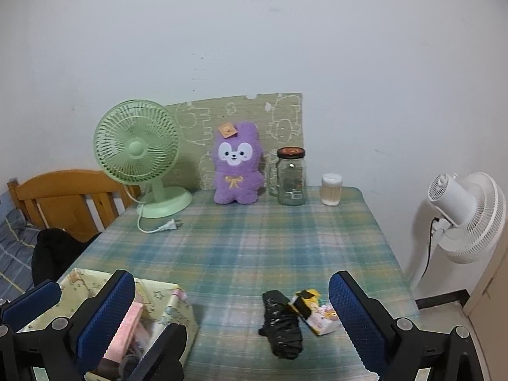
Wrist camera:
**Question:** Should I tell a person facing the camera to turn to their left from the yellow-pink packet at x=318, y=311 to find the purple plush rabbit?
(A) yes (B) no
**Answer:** B

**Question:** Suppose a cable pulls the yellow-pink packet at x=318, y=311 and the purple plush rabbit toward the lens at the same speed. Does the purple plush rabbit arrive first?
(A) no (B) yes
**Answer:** A

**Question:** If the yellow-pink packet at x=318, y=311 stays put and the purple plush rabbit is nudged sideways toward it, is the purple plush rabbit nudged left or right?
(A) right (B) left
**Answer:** A

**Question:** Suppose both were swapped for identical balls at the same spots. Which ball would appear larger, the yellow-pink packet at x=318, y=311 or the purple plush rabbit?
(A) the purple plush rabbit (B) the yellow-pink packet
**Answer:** B

